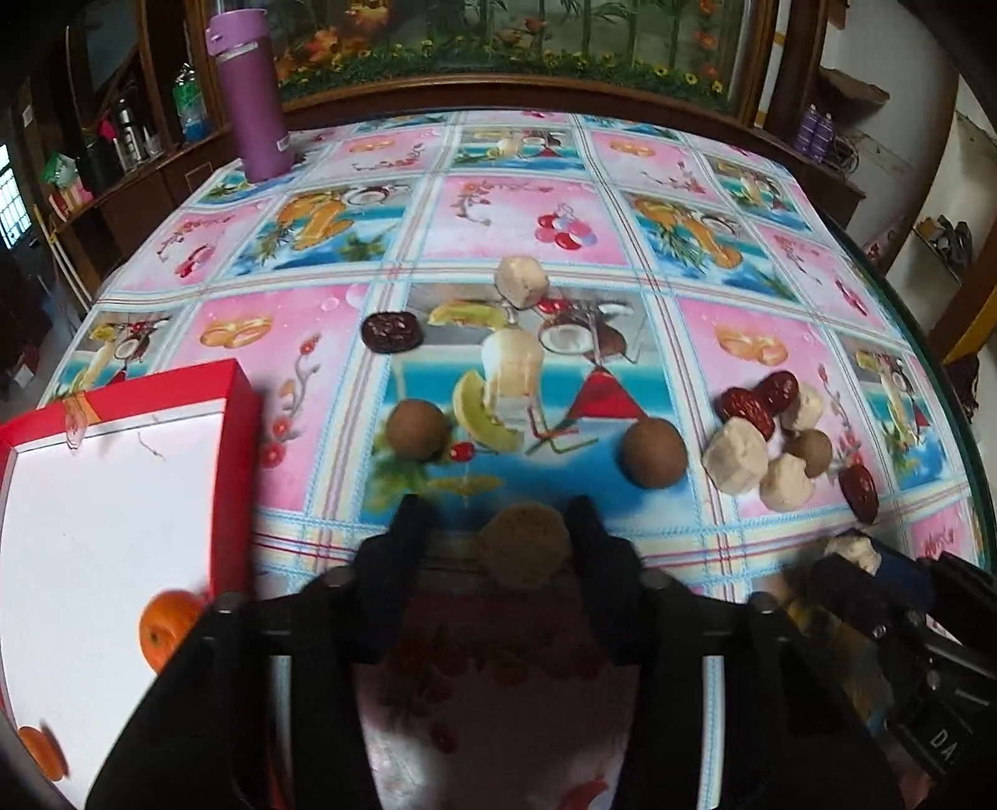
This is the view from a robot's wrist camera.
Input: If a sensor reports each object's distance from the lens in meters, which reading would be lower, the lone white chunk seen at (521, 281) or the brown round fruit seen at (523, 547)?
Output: the brown round fruit
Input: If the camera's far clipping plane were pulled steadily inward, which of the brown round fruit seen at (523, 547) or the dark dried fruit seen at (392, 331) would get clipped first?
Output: the dark dried fruit
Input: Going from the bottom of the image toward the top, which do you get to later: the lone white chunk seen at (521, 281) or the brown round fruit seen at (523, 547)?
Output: the lone white chunk
